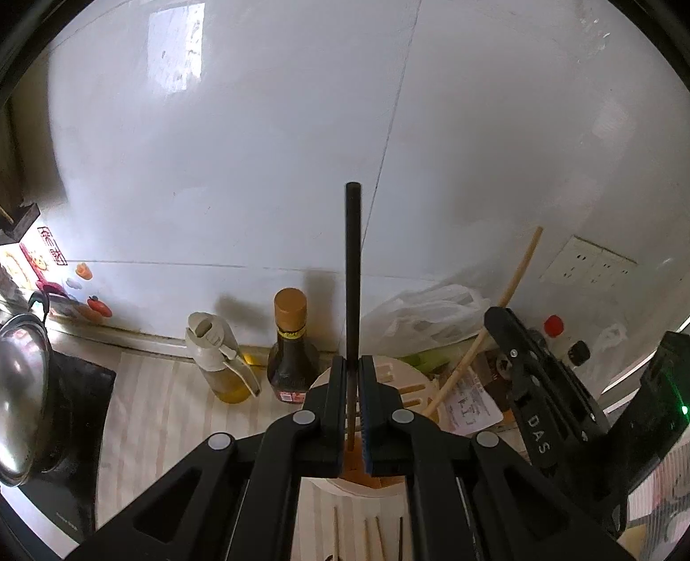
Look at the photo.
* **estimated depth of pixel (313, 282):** 0.311 metres
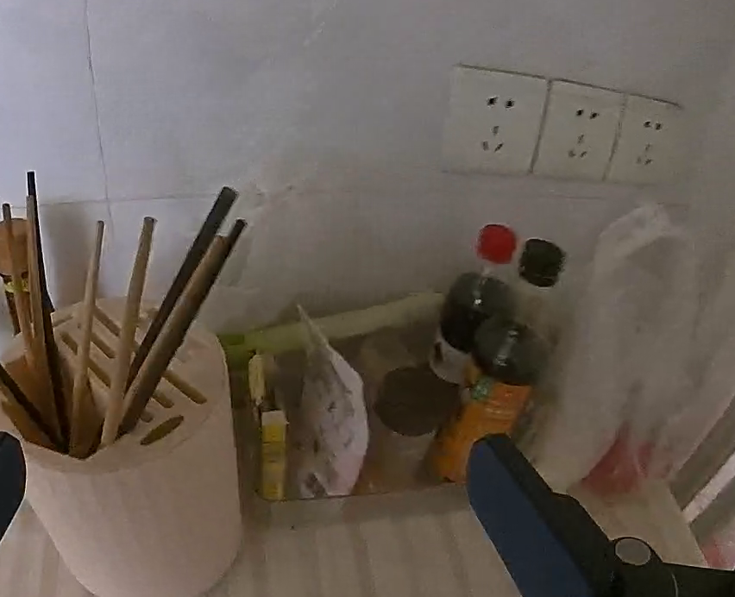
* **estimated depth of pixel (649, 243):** 0.365 metres
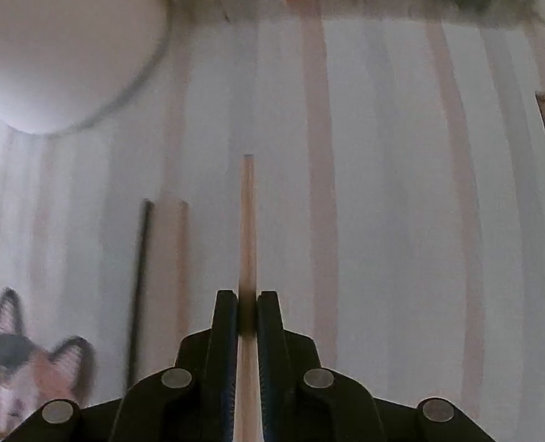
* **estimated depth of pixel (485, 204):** 0.196 metres
